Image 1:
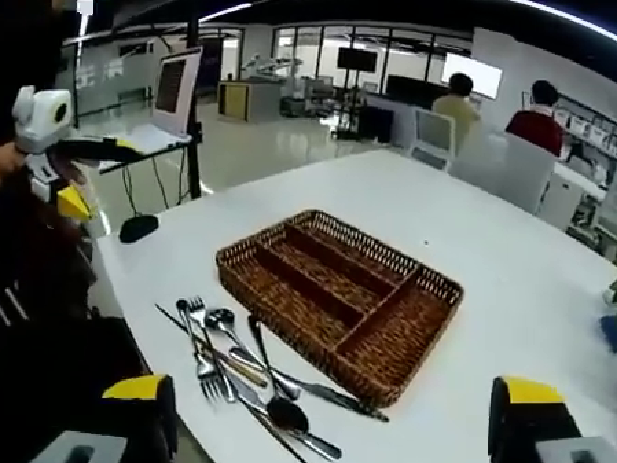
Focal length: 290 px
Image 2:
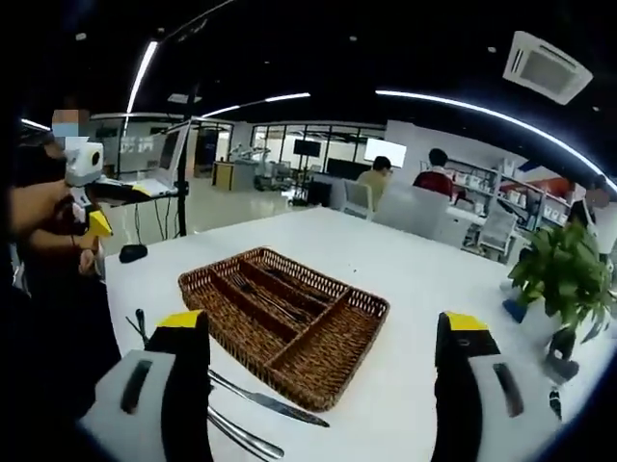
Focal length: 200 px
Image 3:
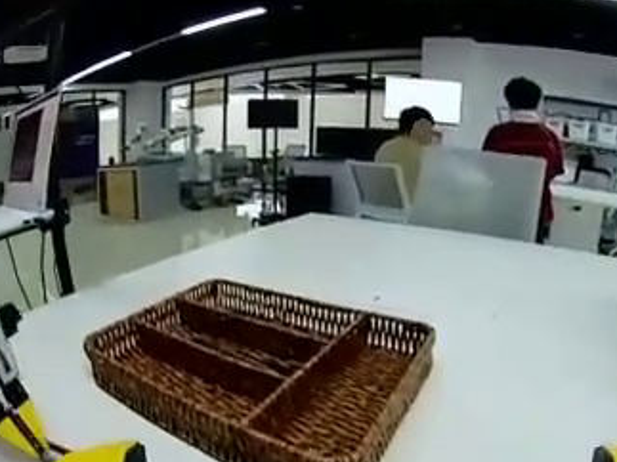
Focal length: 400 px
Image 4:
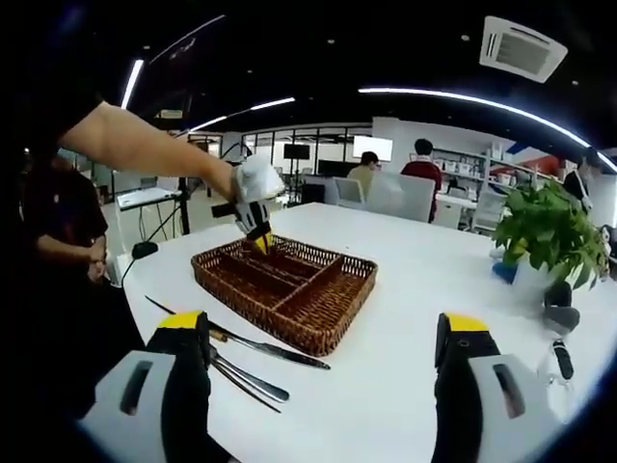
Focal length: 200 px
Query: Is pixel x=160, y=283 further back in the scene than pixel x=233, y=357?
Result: Yes.
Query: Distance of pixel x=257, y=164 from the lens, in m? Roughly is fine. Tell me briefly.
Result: Looks like 0.3 m.
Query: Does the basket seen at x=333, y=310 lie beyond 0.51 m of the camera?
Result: No.
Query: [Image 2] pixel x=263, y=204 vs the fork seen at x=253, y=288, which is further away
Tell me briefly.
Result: Farther: pixel x=263, y=204
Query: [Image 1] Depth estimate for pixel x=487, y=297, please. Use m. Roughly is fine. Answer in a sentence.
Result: I'd estimate 0.5 m.
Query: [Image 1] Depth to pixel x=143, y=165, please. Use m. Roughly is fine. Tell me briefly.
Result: Somewhere near 2.9 m.
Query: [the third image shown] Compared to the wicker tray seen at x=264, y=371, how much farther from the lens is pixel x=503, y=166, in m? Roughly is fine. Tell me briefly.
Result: 0.8 m more distance.
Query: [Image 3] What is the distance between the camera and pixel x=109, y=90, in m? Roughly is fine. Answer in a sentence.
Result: I'd estimate 5.2 m.
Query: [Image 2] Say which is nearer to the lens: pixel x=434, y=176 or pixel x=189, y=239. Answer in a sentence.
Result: Pixel x=189, y=239 is nearer.
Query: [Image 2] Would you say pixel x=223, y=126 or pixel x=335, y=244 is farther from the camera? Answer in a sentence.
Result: Pixel x=223, y=126 sits farther back.
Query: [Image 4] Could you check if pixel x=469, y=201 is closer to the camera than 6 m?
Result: Yes.
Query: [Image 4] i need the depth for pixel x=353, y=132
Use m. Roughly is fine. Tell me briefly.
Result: Estimated at 4.6 m.
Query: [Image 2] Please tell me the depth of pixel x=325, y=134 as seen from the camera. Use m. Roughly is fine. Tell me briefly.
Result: Approximately 4.8 m.
